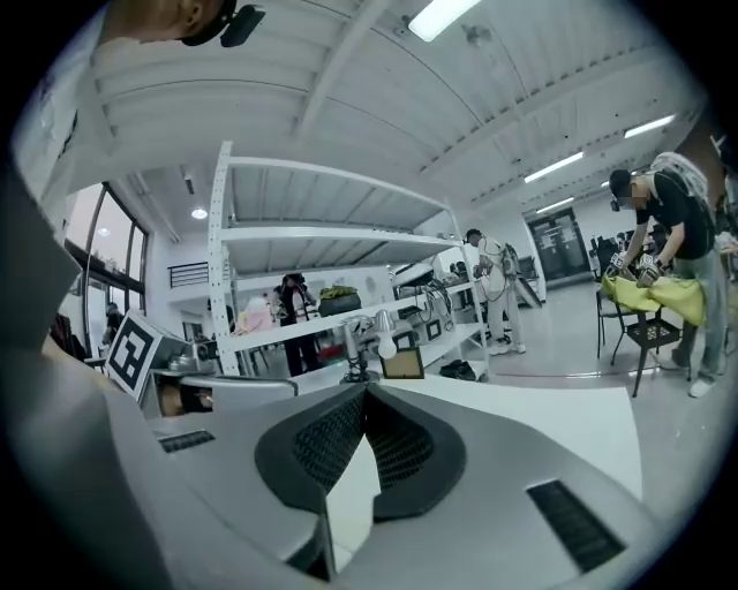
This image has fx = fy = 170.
Where along the depth axis is point (434, 163), counting from the camera?
[A] 1.096 metres
[B] 2.136 metres
Answer: B
How far from the camera would you say point (287, 248) is?
[A] 0.865 metres
[B] 1.546 metres
[C] 0.271 metres
[D] 0.485 metres
Answer: A
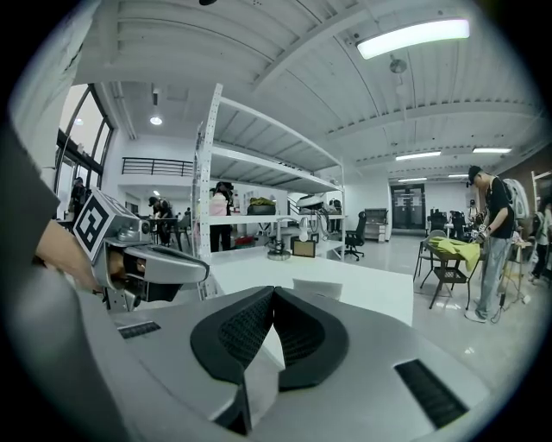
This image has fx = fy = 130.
Where along the depth axis is point (264, 274), counting from the camera?
[A] 1.055 metres
[B] 0.563 metres
Answer: B
How far from the camera would you say point (339, 109) is?
[A] 0.502 metres
[B] 3.233 metres
[C] 0.935 metres
[D] 1.738 metres
Answer: D
